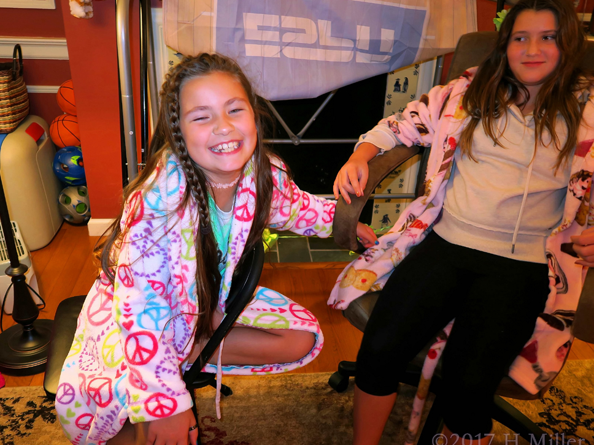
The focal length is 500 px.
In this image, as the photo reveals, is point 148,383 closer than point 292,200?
Yes

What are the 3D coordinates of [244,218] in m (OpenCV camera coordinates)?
(-0.11, -0.01, 1.02)

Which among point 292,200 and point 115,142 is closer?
point 292,200

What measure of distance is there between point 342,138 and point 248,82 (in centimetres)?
122

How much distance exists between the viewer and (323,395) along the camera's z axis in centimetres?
151

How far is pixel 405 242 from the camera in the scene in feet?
4.28

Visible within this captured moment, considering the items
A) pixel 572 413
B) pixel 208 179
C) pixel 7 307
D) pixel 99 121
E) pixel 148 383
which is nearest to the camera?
pixel 148 383

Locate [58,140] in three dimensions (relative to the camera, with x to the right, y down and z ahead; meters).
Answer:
(-1.13, -0.39, 2.36)

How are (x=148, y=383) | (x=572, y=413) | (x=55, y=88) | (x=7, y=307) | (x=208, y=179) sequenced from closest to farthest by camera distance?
(x=148, y=383)
(x=208, y=179)
(x=572, y=413)
(x=7, y=307)
(x=55, y=88)

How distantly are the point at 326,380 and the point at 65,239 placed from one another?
4.70ft

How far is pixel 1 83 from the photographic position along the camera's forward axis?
6.80ft

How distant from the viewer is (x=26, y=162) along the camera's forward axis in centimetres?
206

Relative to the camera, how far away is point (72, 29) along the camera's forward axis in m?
1.96

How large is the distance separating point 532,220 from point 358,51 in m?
0.85

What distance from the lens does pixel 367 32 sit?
1.70 meters

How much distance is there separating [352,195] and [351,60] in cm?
73

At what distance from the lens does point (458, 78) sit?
1403 mm

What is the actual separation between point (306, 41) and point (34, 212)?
1.38 metres

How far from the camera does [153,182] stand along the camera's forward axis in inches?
36.5

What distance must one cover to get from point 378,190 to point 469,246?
3.77 feet

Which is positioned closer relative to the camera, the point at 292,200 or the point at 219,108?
the point at 219,108

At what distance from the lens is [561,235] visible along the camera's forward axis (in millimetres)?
1182

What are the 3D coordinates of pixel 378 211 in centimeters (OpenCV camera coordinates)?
(40, -5, 244)
